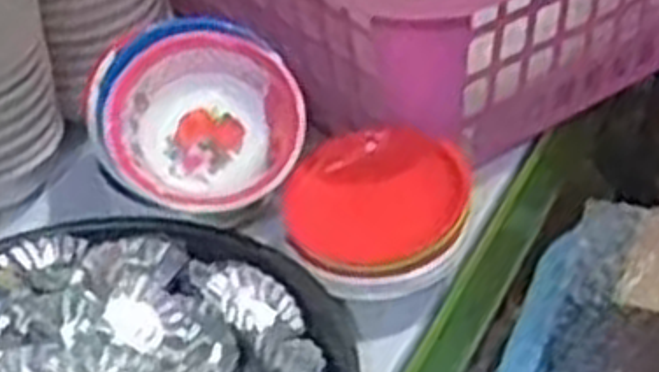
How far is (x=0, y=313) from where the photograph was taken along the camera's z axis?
61.4cm

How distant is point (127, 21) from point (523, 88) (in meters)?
0.212

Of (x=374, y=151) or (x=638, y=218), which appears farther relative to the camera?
(x=638, y=218)

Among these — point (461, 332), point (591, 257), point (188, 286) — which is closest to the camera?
point (188, 286)

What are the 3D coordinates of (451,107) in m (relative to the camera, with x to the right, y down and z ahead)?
(0.061, -0.039, 0.667)

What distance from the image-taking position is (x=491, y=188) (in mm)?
695

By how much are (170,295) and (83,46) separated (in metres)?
0.172

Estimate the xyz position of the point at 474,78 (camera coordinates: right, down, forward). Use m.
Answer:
(0.071, -0.053, 0.662)

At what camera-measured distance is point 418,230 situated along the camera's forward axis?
0.617m

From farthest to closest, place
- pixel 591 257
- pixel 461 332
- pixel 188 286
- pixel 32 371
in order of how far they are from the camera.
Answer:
1. pixel 461 332
2. pixel 591 257
3. pixel 188 286
4. pixel 32 371

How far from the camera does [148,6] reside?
0.721 meters

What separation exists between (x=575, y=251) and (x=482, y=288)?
9.7 cm

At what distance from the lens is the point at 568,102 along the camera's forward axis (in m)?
0.708

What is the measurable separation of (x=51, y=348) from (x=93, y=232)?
0.310 feet

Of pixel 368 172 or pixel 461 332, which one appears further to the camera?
pixel 461 332

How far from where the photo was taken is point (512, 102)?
687 mm

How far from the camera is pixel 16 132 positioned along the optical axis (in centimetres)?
67.7

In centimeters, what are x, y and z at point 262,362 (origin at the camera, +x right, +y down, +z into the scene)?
(-2.9, 7.5, 57.4)

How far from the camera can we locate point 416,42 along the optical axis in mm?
635

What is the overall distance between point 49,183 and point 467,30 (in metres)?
0.248

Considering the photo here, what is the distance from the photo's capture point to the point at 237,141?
0.627m

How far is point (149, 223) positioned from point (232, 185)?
57 millimetres
